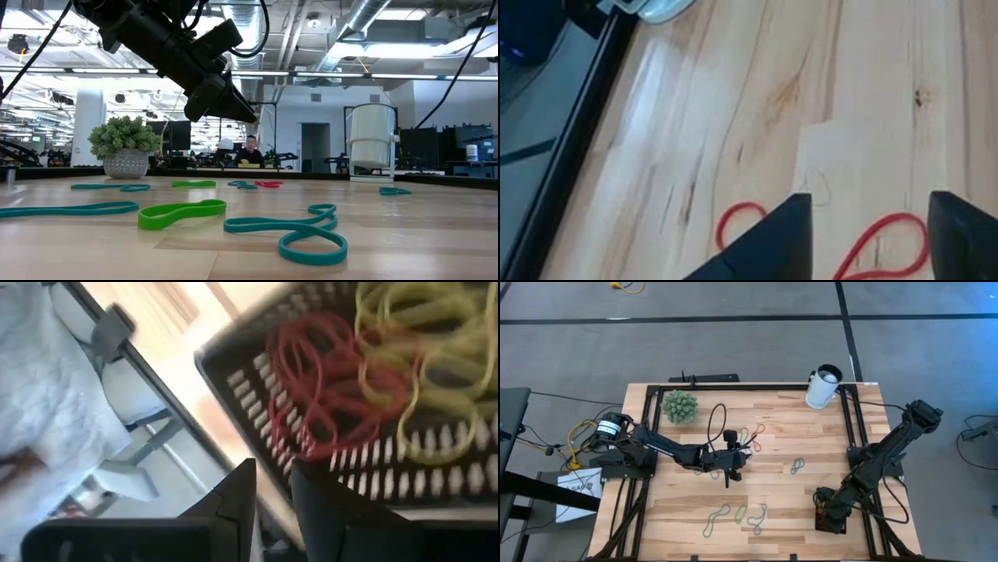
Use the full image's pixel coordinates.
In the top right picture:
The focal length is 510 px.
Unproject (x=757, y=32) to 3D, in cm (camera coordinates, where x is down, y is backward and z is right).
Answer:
(-7.8, -37.4, 0.7)

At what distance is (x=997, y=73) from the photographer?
224 mm

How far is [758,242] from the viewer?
0.268ft

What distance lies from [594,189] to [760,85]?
164mm

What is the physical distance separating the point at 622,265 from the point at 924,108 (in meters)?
0.217

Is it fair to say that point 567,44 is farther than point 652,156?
Yes

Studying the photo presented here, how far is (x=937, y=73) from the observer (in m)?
0.247

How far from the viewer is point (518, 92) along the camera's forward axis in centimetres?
330.5

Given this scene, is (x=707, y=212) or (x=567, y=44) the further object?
(x=567, y=44)

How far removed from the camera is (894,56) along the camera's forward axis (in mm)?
272

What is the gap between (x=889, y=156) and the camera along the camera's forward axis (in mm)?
244

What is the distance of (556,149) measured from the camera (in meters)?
0.455

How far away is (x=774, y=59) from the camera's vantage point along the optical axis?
34.3cm

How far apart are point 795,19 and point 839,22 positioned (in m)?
0.042

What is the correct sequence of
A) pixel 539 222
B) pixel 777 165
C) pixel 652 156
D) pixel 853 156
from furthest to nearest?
1. pixel 539 222
2. pixel 652 156
3. pixel 777 165
4. pixel 853 156

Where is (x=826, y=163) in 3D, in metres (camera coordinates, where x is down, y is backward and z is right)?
(0.012, -0.269, 0.041)

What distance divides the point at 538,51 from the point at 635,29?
3.004 m
